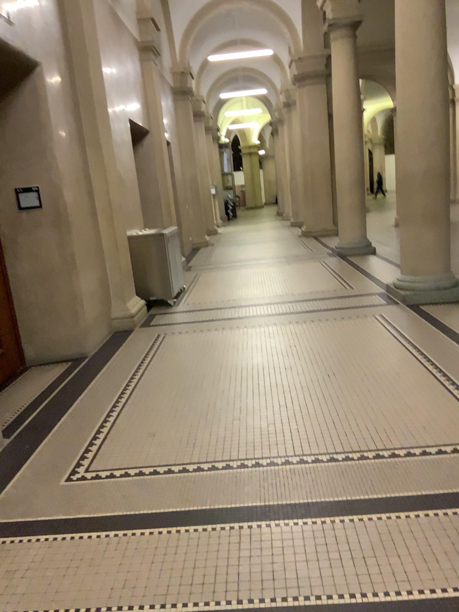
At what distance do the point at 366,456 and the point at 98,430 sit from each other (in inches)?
65.1

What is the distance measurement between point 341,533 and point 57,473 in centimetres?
155

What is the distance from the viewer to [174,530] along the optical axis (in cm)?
220

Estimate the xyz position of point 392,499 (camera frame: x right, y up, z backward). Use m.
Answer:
(0.72, -0.89, -2.24)

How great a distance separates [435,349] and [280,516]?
2.31m

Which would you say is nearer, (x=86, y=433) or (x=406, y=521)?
(x=406, y=521)

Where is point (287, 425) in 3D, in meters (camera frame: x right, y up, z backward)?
(0.35, -0.75, -3.01)

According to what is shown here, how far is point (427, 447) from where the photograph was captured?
2.62 metres

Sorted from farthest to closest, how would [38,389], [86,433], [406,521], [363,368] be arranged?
[38,389], [363,368], [86,433], [406,521]

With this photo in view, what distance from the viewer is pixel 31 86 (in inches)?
177

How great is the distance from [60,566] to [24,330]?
3.18 m

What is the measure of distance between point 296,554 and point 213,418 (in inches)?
51.0

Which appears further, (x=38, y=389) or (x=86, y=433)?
(x=38, y=389)

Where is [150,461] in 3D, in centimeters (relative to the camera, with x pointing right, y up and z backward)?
(-43, -89, -278)

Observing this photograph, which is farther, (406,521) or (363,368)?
(363,368)

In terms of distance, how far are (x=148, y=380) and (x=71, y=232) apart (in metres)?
1.83

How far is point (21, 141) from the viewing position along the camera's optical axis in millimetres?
4559

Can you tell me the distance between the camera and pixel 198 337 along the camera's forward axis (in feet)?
16.3

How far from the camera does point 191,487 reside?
98.3 inches

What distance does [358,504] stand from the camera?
224 centimetres

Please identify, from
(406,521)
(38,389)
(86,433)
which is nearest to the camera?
(406,521)

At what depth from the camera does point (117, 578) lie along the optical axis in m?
1.97

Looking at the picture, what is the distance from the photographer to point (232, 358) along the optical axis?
168 inches
